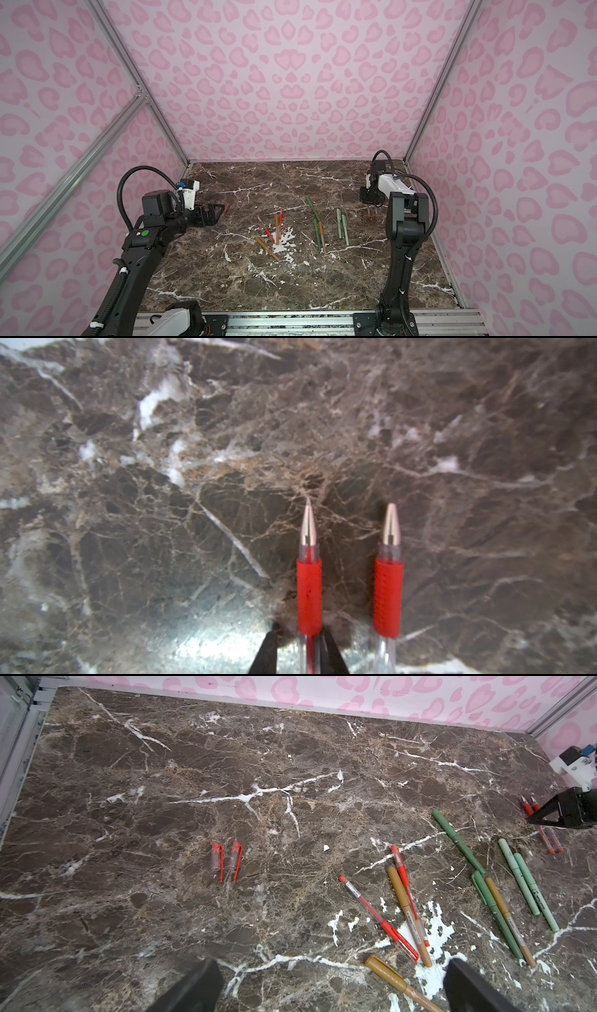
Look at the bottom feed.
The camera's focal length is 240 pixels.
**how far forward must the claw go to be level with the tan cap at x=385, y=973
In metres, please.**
0.135 metres

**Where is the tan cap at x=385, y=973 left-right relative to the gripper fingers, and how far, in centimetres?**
7.3 centimetres right

